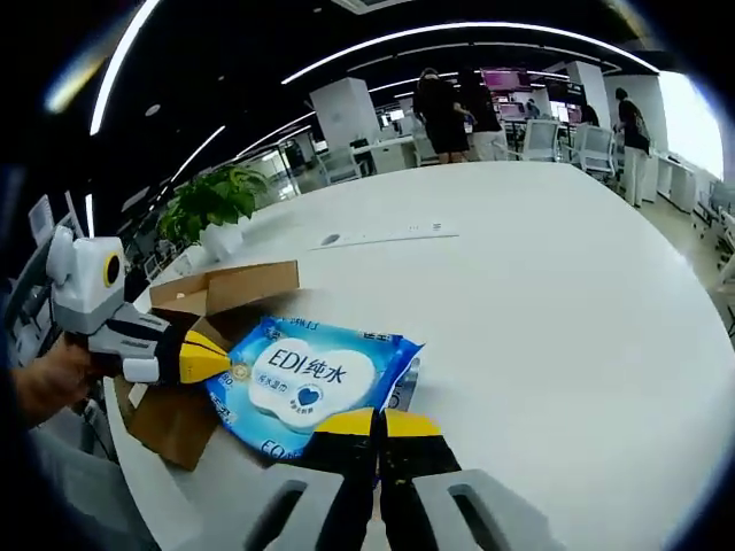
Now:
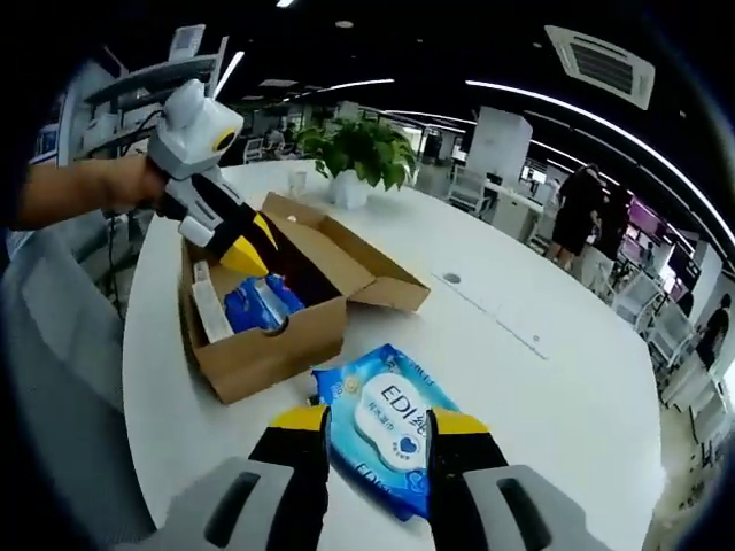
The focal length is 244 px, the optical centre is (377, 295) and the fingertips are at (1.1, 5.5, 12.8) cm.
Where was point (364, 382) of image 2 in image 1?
[252, 363]
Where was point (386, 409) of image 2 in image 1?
[276, 373]
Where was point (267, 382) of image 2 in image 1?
[208, 428]
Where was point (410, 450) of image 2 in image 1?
[312, 400]
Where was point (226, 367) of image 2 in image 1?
[159, 433]
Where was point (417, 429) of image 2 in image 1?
[313, 375]
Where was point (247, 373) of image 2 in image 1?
[180, 429]
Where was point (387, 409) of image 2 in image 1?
[277, 372]
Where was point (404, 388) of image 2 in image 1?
[291, 346]
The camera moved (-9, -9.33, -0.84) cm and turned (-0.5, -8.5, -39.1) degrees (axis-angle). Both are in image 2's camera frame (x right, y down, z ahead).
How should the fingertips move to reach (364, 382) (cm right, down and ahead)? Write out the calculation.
Same point in image 1: (252, 363)
Lens distortion: large, but it has little effect on this depth
Corrected for the turn = (252, 363) rotated by (0.5, 8.5, 39.1) degrees = (280, 280)
Parallax in y = 280 - 382 = -102 px
Pixels from centre = 280 - 295 = -15 px
Depth = (focal length * move down - pixels from centre * move ahead) / parallax = (244 * (-9.33) - (-15) * (-0.84)) / (-102) = (-2276.52 - 12.6) / (-102) = -2289.12 / (-102) = 22.4 cm
Right of the camera ~ -1.3 cm
Down from the camera ~ 8.5 cm
From the fingertips = (right, down, depth) - fingertips = (-1.3, 8.5, 22.4) - (1.1, 5.5, 12.8) = (-2.4, 3.0, 9.6) cm
Between the fingers? no
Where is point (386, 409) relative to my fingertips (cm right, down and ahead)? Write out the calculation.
Same point in image 1: (276, 373)
Lens distortion: too large to triangulate
Depth ~ 20.8 cm
Right of the camera ~ 0.8 cm
Down from the camera ~ 10.5 cm
From the fingertips = (right, down, depth) - fingertips = (0.8, 10.5, 20.8) - (1.1, 5.5, 12.8) = (-0.3, 5.0, 8.0) cm
Between the fingers? no
